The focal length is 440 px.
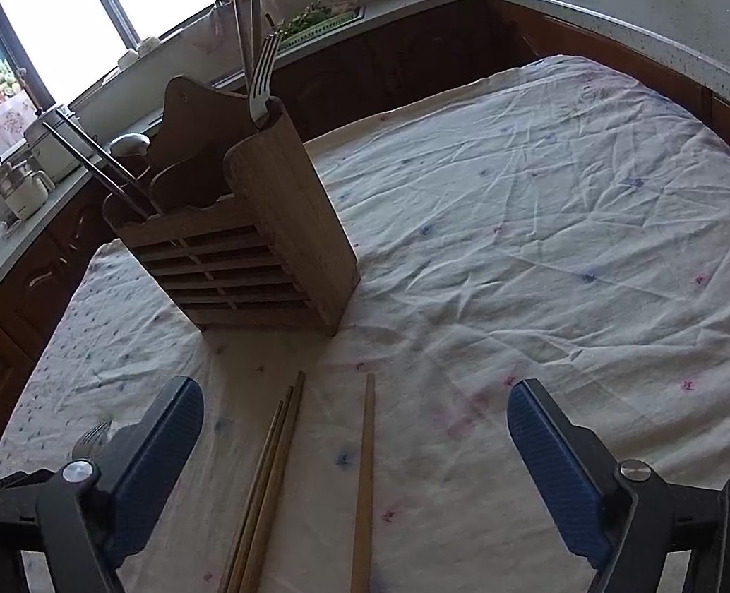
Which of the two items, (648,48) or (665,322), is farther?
(648,48)

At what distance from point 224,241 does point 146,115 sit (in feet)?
6.067

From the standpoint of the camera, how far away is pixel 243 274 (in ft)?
0.905

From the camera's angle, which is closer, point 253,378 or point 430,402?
point 430,402

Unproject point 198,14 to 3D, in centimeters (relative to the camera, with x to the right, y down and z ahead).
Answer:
(-74.9, -125.9, 155.4)

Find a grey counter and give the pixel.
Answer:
(697,12)

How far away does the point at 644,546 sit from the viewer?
51 mm

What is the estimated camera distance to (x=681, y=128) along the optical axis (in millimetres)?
279

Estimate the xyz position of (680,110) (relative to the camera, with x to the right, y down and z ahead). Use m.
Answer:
(0.303, -0.169, 0.305)

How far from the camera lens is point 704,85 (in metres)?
0.271

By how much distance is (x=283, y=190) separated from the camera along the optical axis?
24.5cm

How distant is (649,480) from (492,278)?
21.0cm

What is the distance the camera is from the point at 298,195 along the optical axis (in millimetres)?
258

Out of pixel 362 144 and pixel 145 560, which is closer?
pixel 145 560

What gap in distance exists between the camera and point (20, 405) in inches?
15.72

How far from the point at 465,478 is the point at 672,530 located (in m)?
0.140

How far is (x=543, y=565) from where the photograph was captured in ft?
0.469

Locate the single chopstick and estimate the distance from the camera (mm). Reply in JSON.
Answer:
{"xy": [363, 520], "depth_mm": 190}

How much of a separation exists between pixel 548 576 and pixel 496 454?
6.5 centimetres
